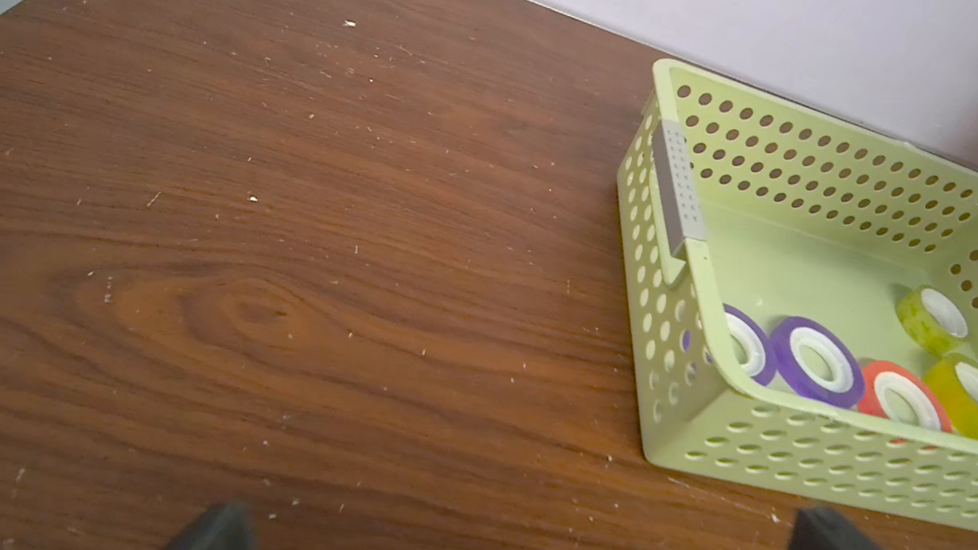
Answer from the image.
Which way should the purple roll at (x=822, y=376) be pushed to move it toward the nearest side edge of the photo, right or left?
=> right
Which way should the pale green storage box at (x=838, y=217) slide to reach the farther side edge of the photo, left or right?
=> left
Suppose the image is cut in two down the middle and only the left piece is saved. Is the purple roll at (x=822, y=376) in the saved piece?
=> no
